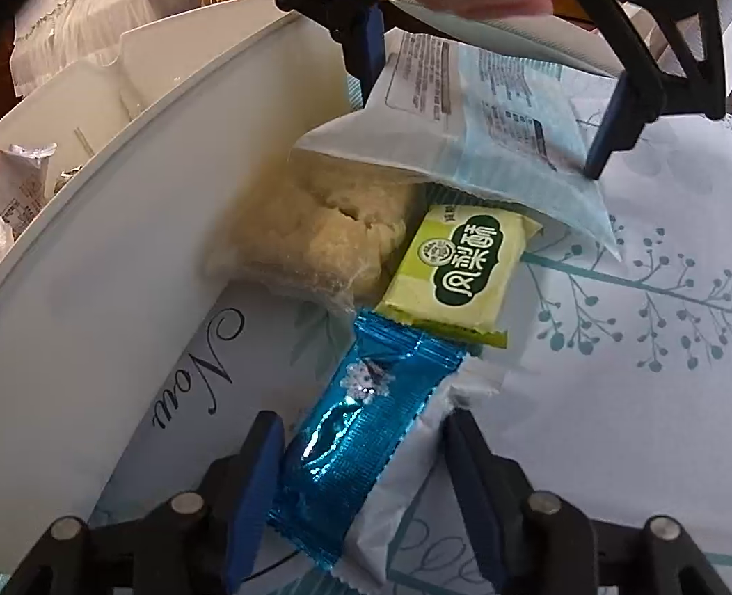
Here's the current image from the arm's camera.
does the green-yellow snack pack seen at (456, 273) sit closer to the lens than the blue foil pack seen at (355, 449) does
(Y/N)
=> N
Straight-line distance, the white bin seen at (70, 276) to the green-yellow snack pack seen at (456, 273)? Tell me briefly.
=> 123 millimeters or so.
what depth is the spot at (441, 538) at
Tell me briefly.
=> Looks like 109 millimeters.
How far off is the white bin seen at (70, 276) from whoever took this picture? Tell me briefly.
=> Somewhere near 98 millimeters.
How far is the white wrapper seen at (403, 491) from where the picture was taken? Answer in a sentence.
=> I'd say 109 millimeters.
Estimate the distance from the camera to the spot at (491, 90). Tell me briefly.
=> Somewhere near 183 millimeters.
